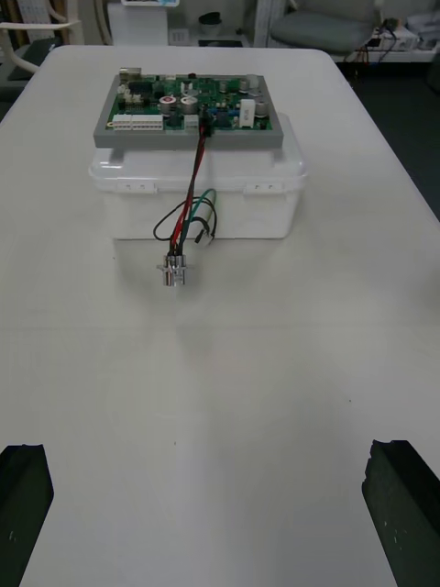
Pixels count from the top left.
**ok so the spot at pixel (323, 208) and the spot at pixel (129, 519), which one is further away from the camera in this shot**
The spot at pixel (323, 208) is further.

**Which has the larger distance to the camera, the spot at pixel (420, 94) or the spot at pixel (300, 28)?**
The spot at pixel (420, 94) is further away.

**does the camera sit more than 1700 millimetres from the spot at pixel (273, 50)**
No.

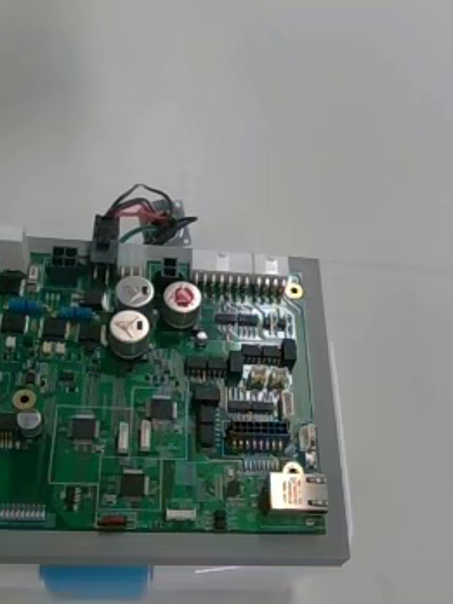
**ok so the spot at pixel (217, 68) and the spot at pixel (292, 433), which one is further away from the camera in this shot**
The spot at pixel (217, 68) is further.

**Which has the larger distance to the camera, the spot at pixel (7, 498) or the spot at pixel (353, 308)?**
The spot at pixel (353, 308) is further away.

**does the camera sit more than 400 millimetres from the spot at pixel (448, 148)**
Yes.

